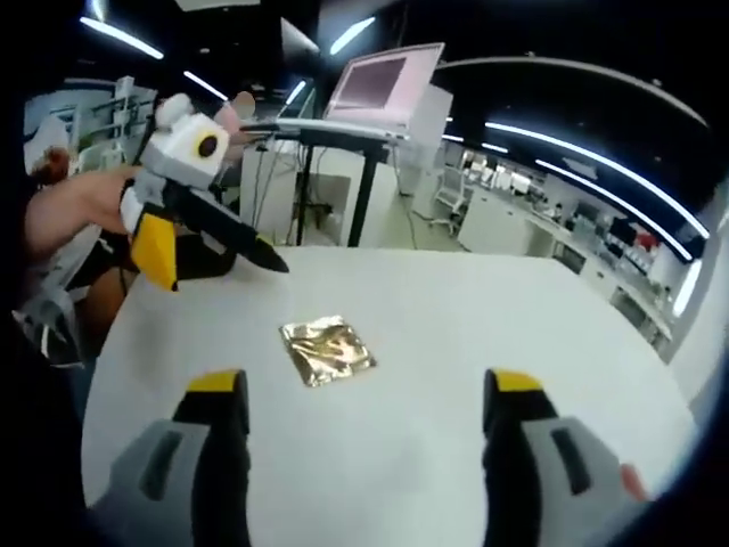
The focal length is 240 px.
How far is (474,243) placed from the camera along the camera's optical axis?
8.848ft

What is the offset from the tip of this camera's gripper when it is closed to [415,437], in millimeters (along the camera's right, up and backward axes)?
(24, -59, -6)

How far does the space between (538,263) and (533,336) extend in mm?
453

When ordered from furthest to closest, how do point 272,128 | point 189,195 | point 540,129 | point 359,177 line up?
point 540,129 → point 359,177 → point 272,128 → point 189,195

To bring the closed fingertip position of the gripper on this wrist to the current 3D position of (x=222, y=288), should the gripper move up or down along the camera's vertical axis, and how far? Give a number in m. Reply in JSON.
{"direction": "up", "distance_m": 0.037}

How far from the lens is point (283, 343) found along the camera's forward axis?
0.183 m

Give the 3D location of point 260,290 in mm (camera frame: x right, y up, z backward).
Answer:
(-108, -19, -234)

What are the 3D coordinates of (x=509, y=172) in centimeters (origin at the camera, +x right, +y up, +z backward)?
(308.9, 209.2, -405.0)

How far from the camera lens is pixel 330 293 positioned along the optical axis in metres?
0.258

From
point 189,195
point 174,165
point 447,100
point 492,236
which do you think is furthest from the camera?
point 447,100

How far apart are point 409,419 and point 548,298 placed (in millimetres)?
430

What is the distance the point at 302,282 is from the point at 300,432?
0.170 meters

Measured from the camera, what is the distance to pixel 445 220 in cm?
329.8

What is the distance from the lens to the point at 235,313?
19.6 cm

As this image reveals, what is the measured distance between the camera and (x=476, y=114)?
3945 mm

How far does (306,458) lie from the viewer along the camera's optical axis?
0.353ft

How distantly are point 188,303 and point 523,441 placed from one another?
0.260m

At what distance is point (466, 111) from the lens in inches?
159.43

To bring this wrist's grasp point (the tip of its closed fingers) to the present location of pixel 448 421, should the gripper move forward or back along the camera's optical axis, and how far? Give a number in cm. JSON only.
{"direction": "forward", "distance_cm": 2.0}

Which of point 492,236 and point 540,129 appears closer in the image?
point 492,236

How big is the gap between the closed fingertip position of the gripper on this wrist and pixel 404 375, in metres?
0.066

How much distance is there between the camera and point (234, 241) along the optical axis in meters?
0.207

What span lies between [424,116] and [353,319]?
491.7cm

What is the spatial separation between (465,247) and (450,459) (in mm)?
2994

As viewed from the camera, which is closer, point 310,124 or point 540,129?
point 310,124

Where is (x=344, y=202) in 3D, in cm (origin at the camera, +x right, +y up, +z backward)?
(-15.1, 55.5, -185.4)

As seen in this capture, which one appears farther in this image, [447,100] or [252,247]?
[447,100]
